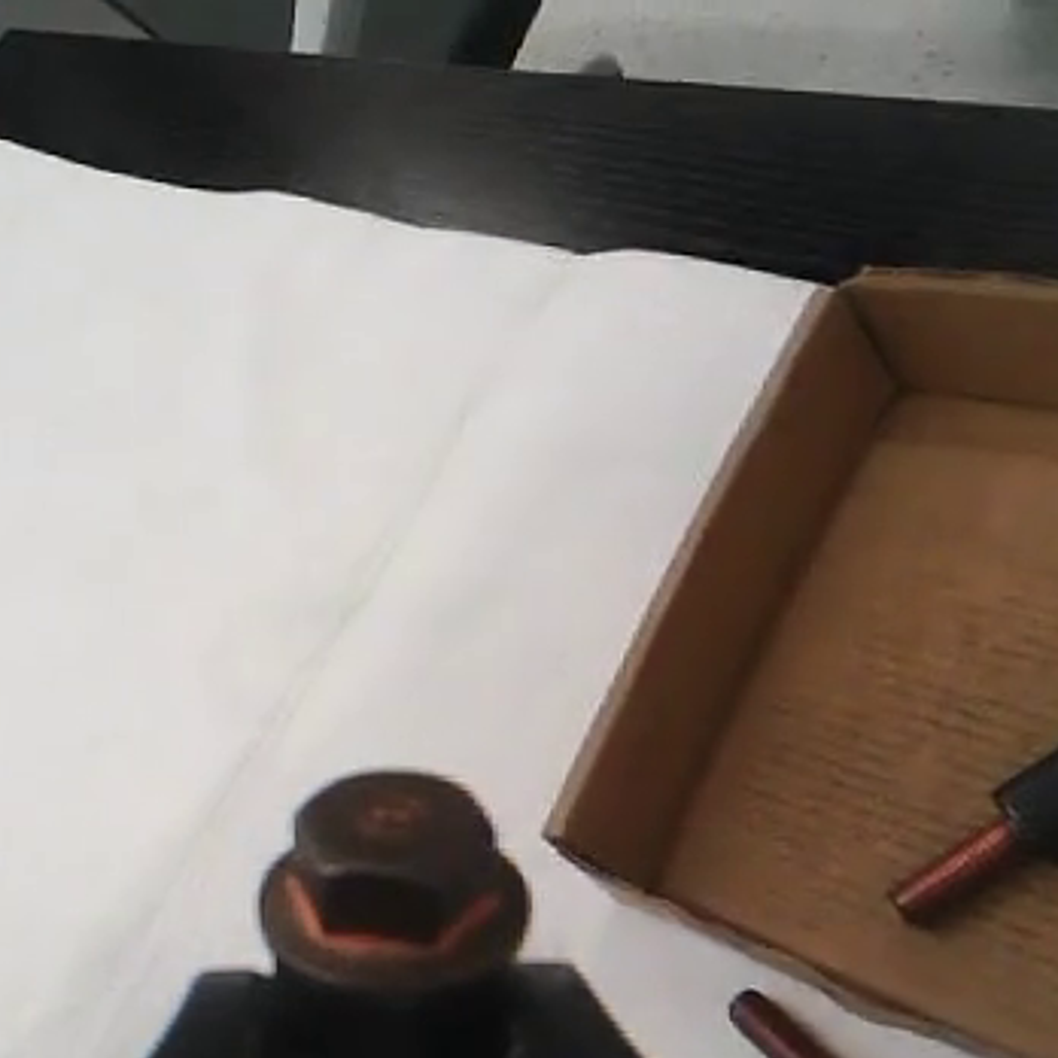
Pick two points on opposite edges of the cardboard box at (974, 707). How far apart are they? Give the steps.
True span ≈ 16.3 cm
Opposite edges: (946, 1035), (1011, 281)
Span in pixels = √((1011 - 946)² + (1035 - 281)²) = 757 px
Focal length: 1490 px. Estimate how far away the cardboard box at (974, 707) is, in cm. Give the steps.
Distance = focal length × true span / span in pixels = 1490 × 16.3 / 757 = 32.1 cm
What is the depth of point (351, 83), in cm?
56.0
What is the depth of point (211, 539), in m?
0.488
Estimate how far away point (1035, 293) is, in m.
0.326
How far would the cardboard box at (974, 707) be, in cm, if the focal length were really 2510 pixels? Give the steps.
Distance = focal length × true span / span in pixels = 2510 × 16.3 / 757 = 54.0 cm
